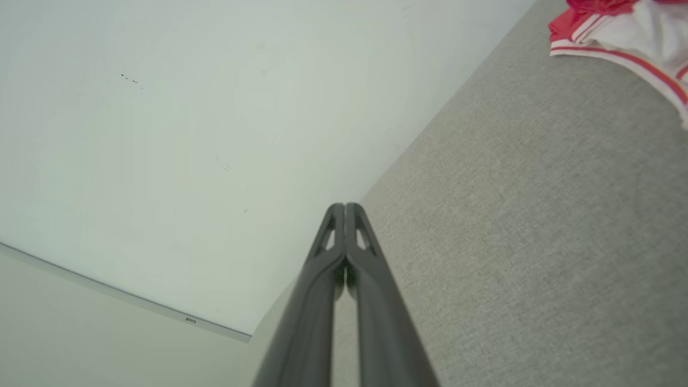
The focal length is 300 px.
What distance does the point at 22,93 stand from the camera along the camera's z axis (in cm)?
62.7

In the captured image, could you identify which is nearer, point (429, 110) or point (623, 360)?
point (623, 360)

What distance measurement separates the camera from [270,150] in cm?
67.7

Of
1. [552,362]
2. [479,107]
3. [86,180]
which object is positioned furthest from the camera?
[86,180]

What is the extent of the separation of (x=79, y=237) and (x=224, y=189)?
0.551m

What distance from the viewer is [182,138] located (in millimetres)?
672

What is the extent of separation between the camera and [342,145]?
663 millimetres

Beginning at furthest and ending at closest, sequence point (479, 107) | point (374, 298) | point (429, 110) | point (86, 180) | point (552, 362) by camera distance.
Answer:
point (86, 180) > point (429, 110) > point (479, 107) > point (552, 362) > point (374, 298)

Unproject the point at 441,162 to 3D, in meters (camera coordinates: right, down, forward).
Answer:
(0.106, -0.034, 0.321)

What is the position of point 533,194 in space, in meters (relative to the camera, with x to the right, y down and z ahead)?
(0.131, 0.000, 0.200)

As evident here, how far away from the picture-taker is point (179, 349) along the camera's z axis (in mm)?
1035

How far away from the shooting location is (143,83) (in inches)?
23.81

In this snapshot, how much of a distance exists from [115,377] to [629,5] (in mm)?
1335

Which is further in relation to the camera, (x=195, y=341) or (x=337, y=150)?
(x=195, y=341)

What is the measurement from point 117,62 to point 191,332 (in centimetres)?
95.8

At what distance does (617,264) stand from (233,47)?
63.0 centimetres

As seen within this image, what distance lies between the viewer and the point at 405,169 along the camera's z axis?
15.39 inches

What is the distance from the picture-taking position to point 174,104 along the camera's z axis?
0.627m

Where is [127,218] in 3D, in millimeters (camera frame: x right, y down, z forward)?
(-622, 73, 820)

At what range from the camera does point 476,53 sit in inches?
21.38

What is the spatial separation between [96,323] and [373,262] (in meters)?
1.273

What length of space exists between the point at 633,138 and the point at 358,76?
48.2 cm

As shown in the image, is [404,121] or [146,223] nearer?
[404,121]
